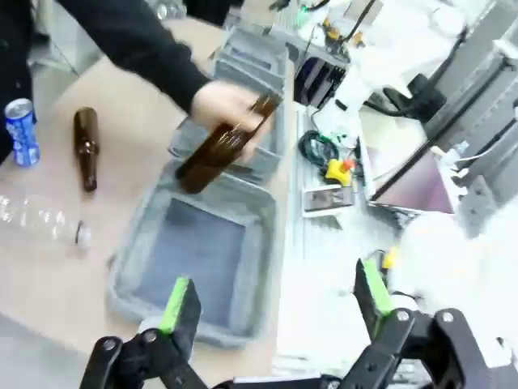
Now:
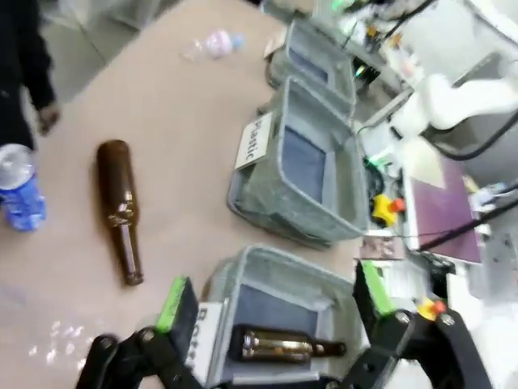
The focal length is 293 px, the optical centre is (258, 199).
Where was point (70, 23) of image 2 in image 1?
[63, 65]
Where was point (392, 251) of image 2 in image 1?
[341, 199]
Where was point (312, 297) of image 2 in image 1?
[239, 212]
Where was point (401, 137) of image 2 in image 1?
[346, 107]
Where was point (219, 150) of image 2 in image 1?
[165, 117]
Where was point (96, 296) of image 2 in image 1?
[66, 203]
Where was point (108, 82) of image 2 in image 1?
[85, 81]
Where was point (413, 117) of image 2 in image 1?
[353, 88]
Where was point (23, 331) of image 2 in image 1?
[12, 226]
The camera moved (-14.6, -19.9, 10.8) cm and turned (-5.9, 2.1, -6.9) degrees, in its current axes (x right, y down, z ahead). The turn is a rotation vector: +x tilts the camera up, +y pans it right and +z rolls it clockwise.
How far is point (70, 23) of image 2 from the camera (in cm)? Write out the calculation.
Match in image 1: (63, 65)
Lens distortion: too large to triangulate
Depth by eye ≈ 150.3 cm
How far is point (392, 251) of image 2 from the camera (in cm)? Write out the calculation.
Match in image 1: (341, 199)
Lens distortion: too large to triangulate
Depth by eye ≈ 72.5 cm
